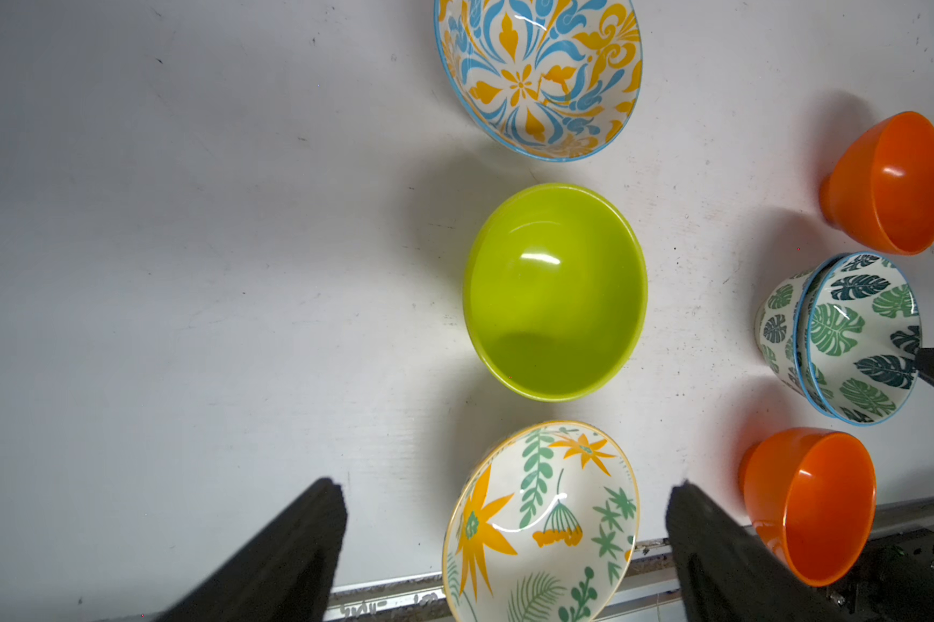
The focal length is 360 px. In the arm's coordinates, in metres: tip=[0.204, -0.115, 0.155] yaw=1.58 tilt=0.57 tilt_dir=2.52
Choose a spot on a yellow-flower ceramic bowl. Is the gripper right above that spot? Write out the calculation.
Yellow-flower ceramic bowl: at (542, 529)
Spot straight below the gripper: (431, 373)
Offset right in the image ≈ 0.074 m
Offset up in the image ≈ -0.108 m
Image right, in the arm's axes = (cos(yaw), sin(yaw)) = (cos(1.58), sin(1.58)) = (-0.009, 1.000)
Image up, in the arm's axes = (-sin(yaw), cos(yaw)) = (-1.000, -0.009)
Move = offset right × image right + offset up × image up = 0.074 × (-0.009, 1.000) + (-0.108) × (-1.000, -0.009) = (0.107, 0.075) m
Goal = tip + move = (0.204, -0.115) + (0.107, 0.075) = (0.311, -0.040) m
Distance to move = √(0.107² + 0.075²) = 0.131 m
Lined up (within 0.02 m)? 0.131 ≥ 0.02, so no
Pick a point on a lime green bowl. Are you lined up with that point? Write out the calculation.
Lime green bowl: at (557, 282)
Spot straight below the gripper: (431, 373)
Offset right in the image ≈ 0.082 m
Offset up in the image ≈ 0.054 m
Image right, in the arm's axes = (cos(yaw), sin(yaw)) = (cos(1.58), sin(1.58)) = (-0.009, 1.000)
Image up, in the arm's axes = (-sin(yaw), cos(yaw)) = (-1.000, -0.009)
Move = offset right × image right + offset up × image up = 0.082 × (-0.009, 1.000) + 0.054 × (-1.000, -0.009) = (-0.055, 0.082) m
Goal = tip + move = (0.204, -0.115) + (-0.055, 0.082) = (0.149, -0.033) m
Distance to move = √((-0.055)² + 0.082²) = 0.099 m
Lined up (within 0.02 m)? 0.099 ≥ 0.02, so no
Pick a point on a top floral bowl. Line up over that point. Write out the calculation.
Top floral bowl: at (539, 48)
Spot straight below the gripper: (431, 373)
Offset right in the image ≈ 0.071 m
Offset up in the image ≈ 0.201 m
Image right, in the arm's axes = (cos(yaw), sin(yaw)) = (cos(1.58), sin(1.58)) = (-0.009, 1.000)
Image up, in the arm's axes = (-sin(yaw), cos(yaw)) = (-1.000, -0.009)
Move = offset right × image right + offset up × image up = 0.071 × (-0.009, 1.000) + 0.201 × (-1.000, -0.009) = (-0.202, 0.069) m
Goal = tip + move = (0.204, -0.115) + (-0.202, 0.069) = (0.002, -0.046) m
Distance to move = √((-0.202)² + 0.069²) = 0.213 m
Lined up before moving (within 0.02 m)? 0.213 ≥ 0.02, so no
